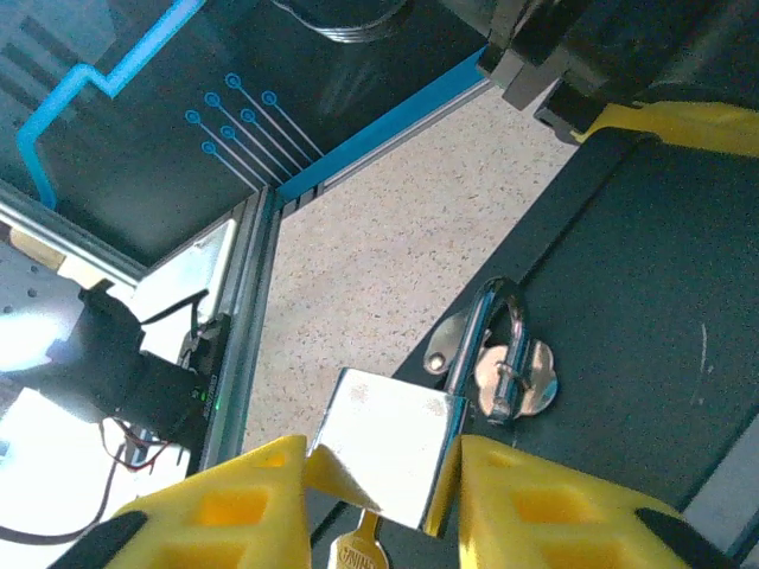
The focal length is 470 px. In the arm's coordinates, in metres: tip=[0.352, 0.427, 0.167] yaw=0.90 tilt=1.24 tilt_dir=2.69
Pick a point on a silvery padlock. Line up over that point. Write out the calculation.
Silvery padlock: pixel (386, 453)
Going straight down, the gripper lands at: (388, 461)
Error right in the picture: about 0.004 m
Error up in the picture: about -0.002 m
Picture right, in the arm's axes = (cos(yaw), sin(yaw)) = (cos(0.90), sin(0.90)) = (0.622, 0.783)
Picture up, in the arm's axes = (-sin(yaw), cos(yaw)) = (-0.783, 0.622)
Move = error right * picture right + error up * picture up = 0.004 * (0.622, 0.783) + (-0.002) * (-0.783, 0.622) = (0.004, 0.002) m
Goal = tip + move = (0.352, 0.427) + (0.004, 0.002) = (0.356, 0.429) m
Distance to move = sqrt(0.004^2 + 0.002^2) = 0.004 m
Already lined up (within 0.02 m)? 0.004 < 0.02, so yes
